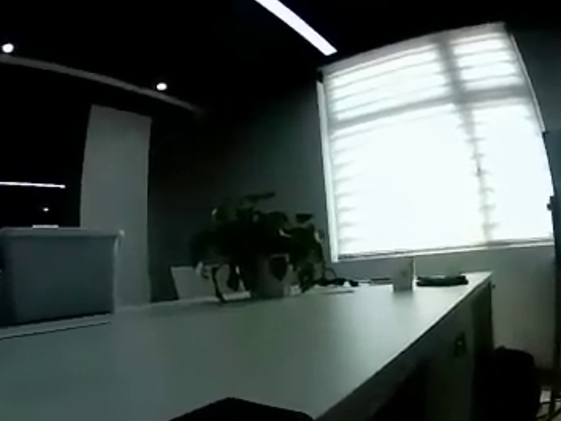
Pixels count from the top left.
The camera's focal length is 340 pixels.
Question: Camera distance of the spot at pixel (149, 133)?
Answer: About 337.4 cm

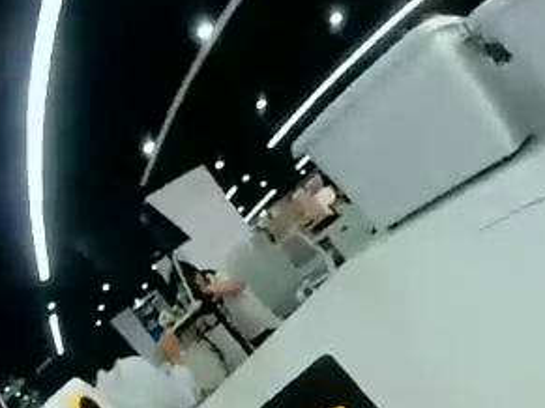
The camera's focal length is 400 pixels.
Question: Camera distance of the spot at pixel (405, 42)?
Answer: About 60.2 cm

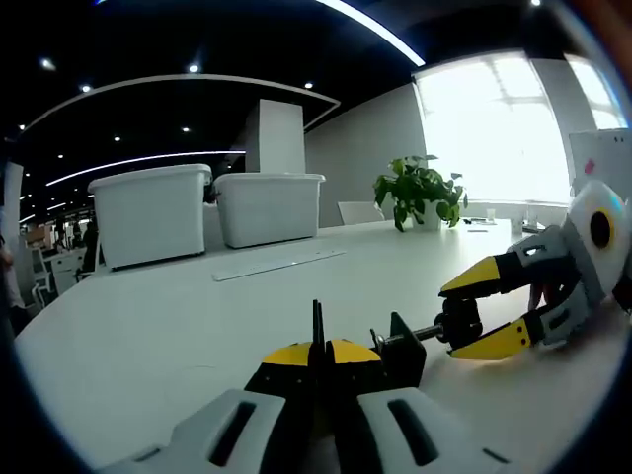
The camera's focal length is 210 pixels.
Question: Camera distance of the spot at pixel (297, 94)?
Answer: About 277.8 cm

